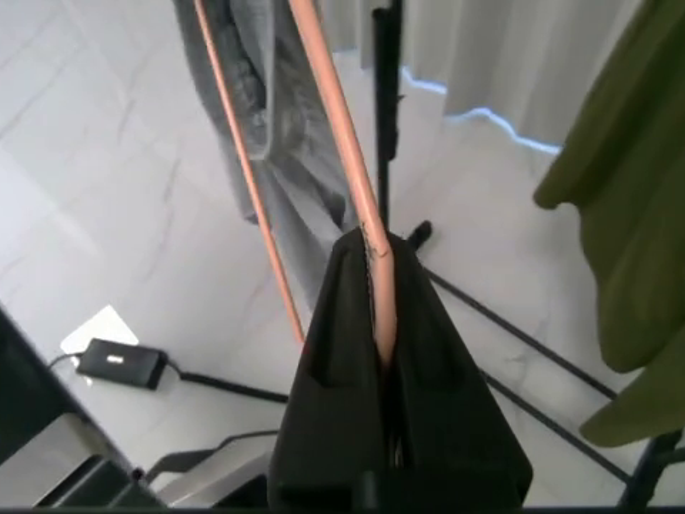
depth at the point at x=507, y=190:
1.39 m
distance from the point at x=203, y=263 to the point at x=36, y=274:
0.51 m
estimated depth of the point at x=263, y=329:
1.21 m
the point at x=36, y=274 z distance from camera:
1.33 m
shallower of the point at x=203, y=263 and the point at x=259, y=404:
the point at x=259, y=404
